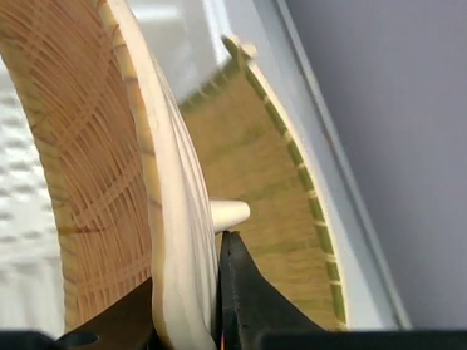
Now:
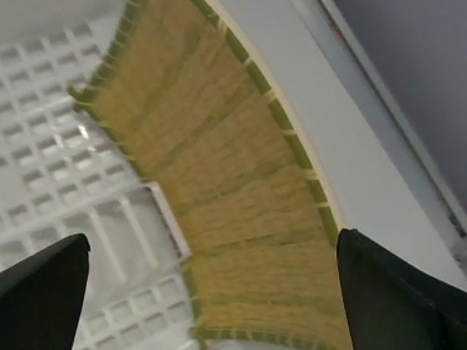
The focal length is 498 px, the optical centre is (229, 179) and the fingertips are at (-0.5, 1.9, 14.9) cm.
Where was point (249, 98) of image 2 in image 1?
[290, 190]
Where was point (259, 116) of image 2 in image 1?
[296, 205]
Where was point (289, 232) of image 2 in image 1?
[292, 299]
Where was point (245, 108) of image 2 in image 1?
[283, 197]
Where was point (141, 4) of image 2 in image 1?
[210, 97]
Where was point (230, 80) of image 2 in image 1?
[276, 173]
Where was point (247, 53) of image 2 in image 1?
[302, 160]
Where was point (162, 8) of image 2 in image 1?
[231, 106]
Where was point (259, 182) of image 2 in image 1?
[277, 255]
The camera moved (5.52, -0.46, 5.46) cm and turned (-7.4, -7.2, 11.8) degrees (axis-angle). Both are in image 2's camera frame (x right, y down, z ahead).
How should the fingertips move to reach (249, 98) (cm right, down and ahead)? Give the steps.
Match in image 1: (290, 190)
Lens distortion: small
Corrected for the turn = (290, 190) rotated by (7.4, 7.2, -11.8) degrees = (349, 106)
Parallax in x = 349 - 249 = 100 px
Pixels from centre = 349 - 229 = 120 px
Depth = (focal length * move right - pixels from centre * move ahead) / parallax = (498 * 5.52 - 120 * 5.46) / 100 = (2748.96 - 655.2) / 100 = 2093.76 / 100 = 20.9 cm
Right of the camera = (x - centre x) * depth / focal length = (249 - 229) * 20.9 / 498 = 0.8 cm
Down from the camera = (y - centre y) * depth / focal length = (98 - 179) * 20.9 / 498 = -3.4 cm
From the fingertips = (right, down, depth) - fingertips = (0.8, -3.4, 20.9) - (-0.5, 1.9, 14.9) = (1.3, -5.3, 6.0) cm
Would closing now pinch that exact spot? no
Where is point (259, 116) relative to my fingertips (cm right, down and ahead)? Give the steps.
Match in image 1: (296, 205)
Lens distortion: small
Corrected for the turn = (296, 205) rotated by (7.4, 7.2, -11.8) degrees = (358, 120)
Parallax in x = 358 - 259 = 99 px
Pixels from centre = 358 - 229 = 129 px
Depth = (focal length * move right - pixels from centre * move ahead) / parallax = (498 * 5.52 - 129 * 5.46) / 99 = (2748.96 - 704.34) / 99 = 2044.62 / 99 = 20.7 cm
Right of the camera = (x - centre x) * depth / focal length = (259 - 229) * 20.7 / 498 = 1.2 cm
Down from the camera = (y - centre y) * depth / focal length = (116 - 179) * 20.7 / 498 = -2.6 cm
From the fingertips = (right, down, depth) - fingertips = (1.2, -2.6, 20.7) - (-0.5, 1.9, 14.9) = (1.7, -4.5, 5.8) cm
Would closing now pinch that exact spot? no
